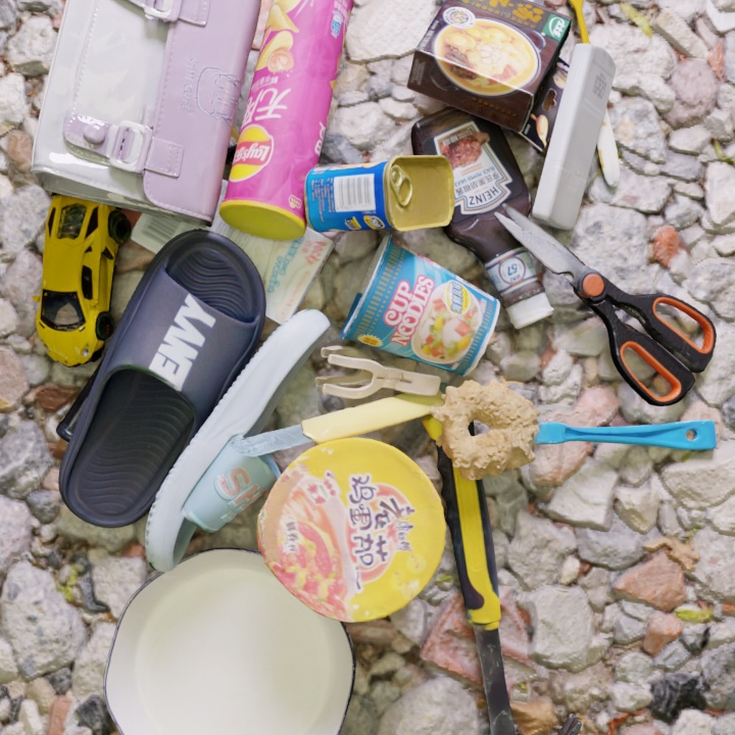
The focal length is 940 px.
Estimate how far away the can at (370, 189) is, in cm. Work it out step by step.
Opposite edges: (304, 206), (454, 187)
True size across the view ≈ 12.1 cm
Size in pixels = sqrt((454 - 304)^2 + (206 - 187)^2) = 151 px
Depth = focal length * true size / size in pixels = 940 * 12.1 / 151 = 75.3 cm
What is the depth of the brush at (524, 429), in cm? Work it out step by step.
Opposite edges: (444, 452), (709, 420)
True size across the view ≈ 22.3 cm
Size in pixels = sqrt((709 - 444)^2 + (452 - 420)^2) = 267 px
Depth = focal length * true size / size in pixels = 940 * 22.3 / 267 = 78.5 cm
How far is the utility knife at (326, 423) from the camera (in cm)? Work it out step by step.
Opposite edges: (237, 452), (441, 399)
True size across the view ≈ 16.8 cm
Size in pixels = sqrt((441 - 237)^2 + (452 - 399)^2) = 211 px
Depth = focal length * true size / size in pixels = 940 * 16.8 / 211 = 74.8 cm
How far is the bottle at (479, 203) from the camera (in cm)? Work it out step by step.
Opposite edges: (445, 109), (532, 324)
True size across the view ≈ 19.8 cm
Size in pixels = sqrt((532 - 445)^2 + (324 - 109)^2) = 232 px
Depth = focal length * true size / size in pixels = 940 * 19.8 / 232 = 80.2 cm
